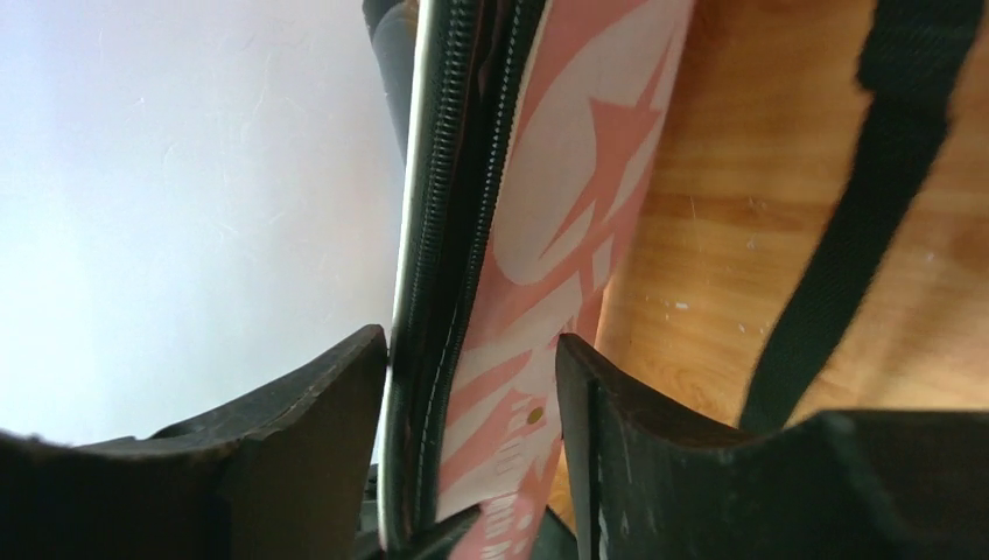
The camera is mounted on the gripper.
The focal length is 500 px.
Q1. Which way must you shift to be aligned with the black strap: left or right?
1. right
2. left
A1. 1

Q2. How much more forward travel do the fingers need to be level with the black strap?
1. 8.7 centimetres
2. 3.9 centimetres
3. 5.9 centimetres
A2. 1

